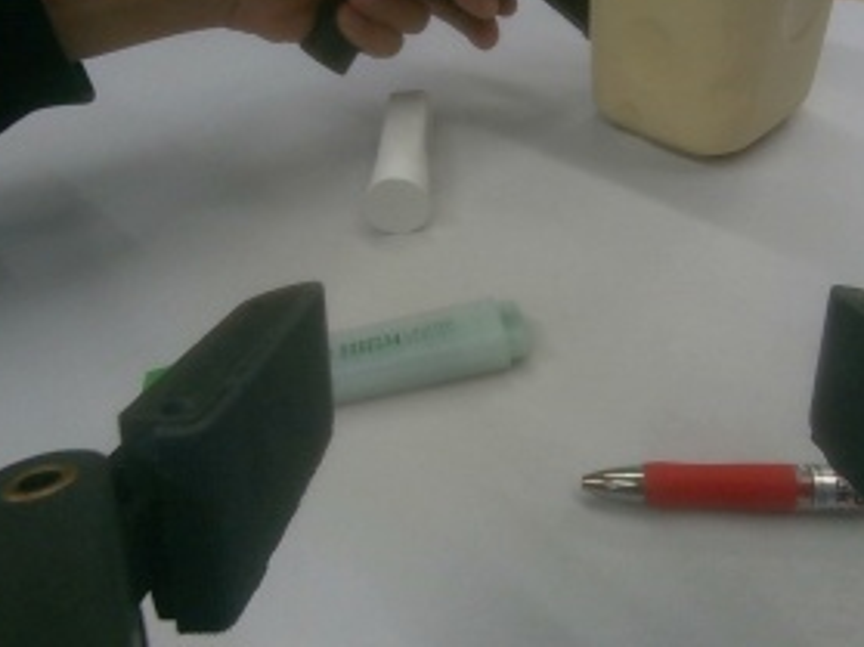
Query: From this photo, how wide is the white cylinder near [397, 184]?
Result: The white cylinder near [397, 184]: about 20 millimeters.
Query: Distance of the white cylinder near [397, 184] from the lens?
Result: About 263 millimeters.
